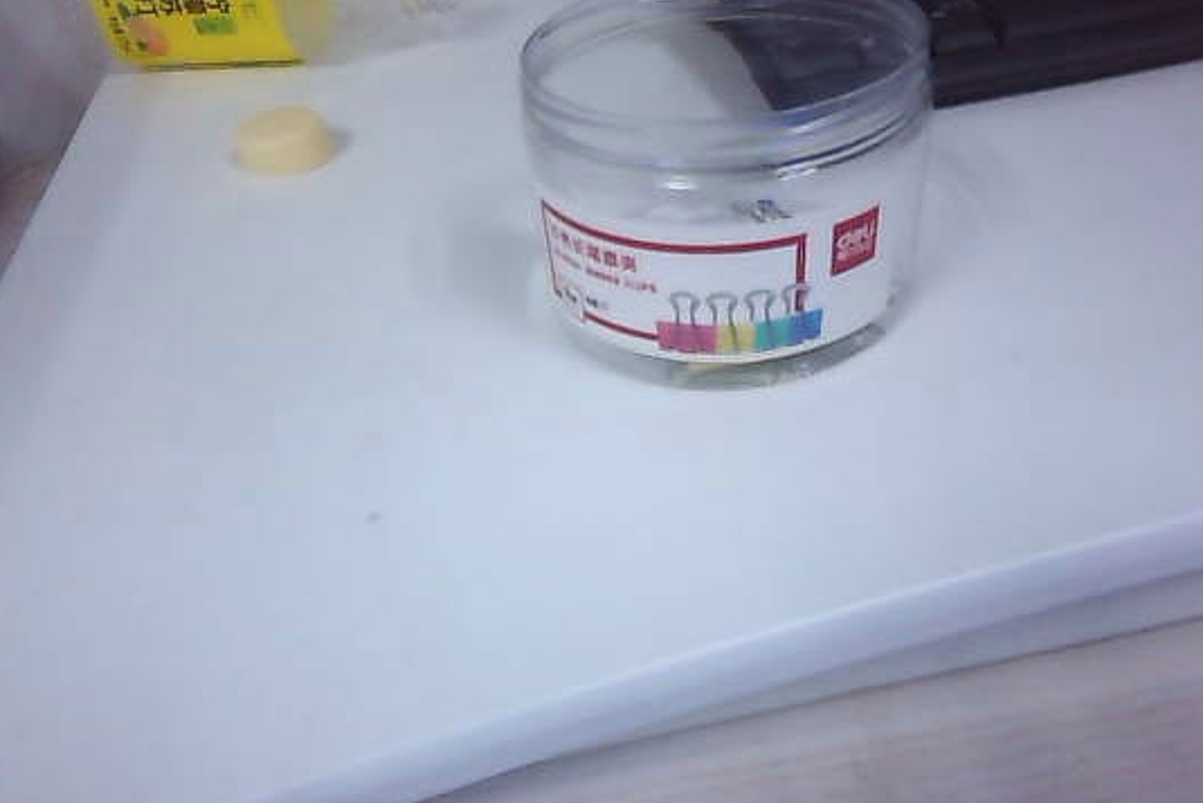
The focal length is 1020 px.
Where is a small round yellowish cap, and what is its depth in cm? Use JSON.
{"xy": [286, 138], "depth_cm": 36.9}
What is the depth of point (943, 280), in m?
0.282
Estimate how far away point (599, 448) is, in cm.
24.5
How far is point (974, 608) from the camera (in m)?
0.206
